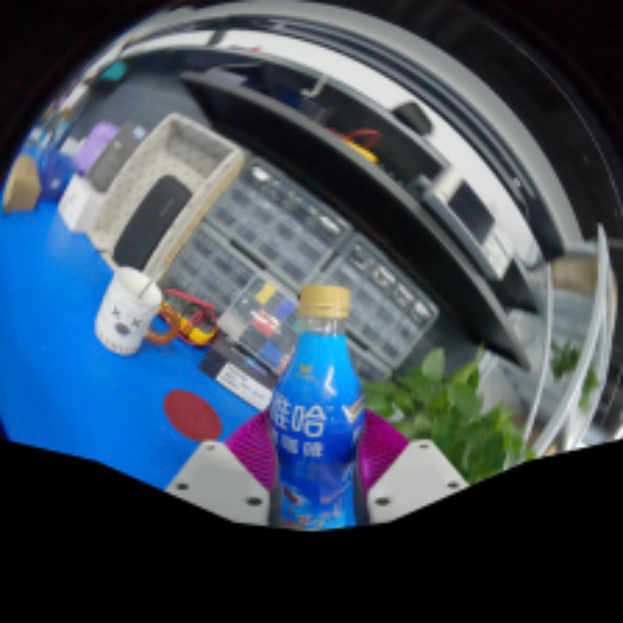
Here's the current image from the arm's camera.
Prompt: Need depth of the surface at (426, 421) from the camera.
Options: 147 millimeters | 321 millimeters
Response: 321 millimeters

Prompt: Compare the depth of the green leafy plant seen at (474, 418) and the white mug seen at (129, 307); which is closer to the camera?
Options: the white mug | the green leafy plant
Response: the white mug

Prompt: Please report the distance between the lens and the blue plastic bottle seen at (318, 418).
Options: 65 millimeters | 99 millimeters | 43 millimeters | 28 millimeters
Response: 99 millimeters

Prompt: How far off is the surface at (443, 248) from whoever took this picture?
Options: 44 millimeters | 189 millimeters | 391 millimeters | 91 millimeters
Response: 391 millimeters

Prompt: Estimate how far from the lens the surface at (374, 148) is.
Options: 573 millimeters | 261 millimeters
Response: 573 millimeters

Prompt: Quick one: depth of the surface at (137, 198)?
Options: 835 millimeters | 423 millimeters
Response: 423 millimeters

